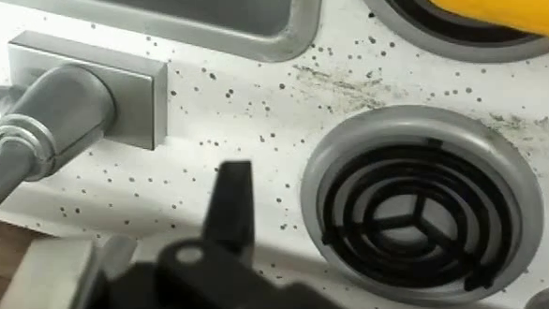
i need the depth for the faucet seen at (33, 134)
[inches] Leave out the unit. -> 13.7
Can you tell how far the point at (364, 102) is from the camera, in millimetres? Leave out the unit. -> 362
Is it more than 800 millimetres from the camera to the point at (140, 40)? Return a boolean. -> false
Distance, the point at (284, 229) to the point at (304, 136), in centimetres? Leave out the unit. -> 7.3
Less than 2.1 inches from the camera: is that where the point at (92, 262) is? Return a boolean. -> false
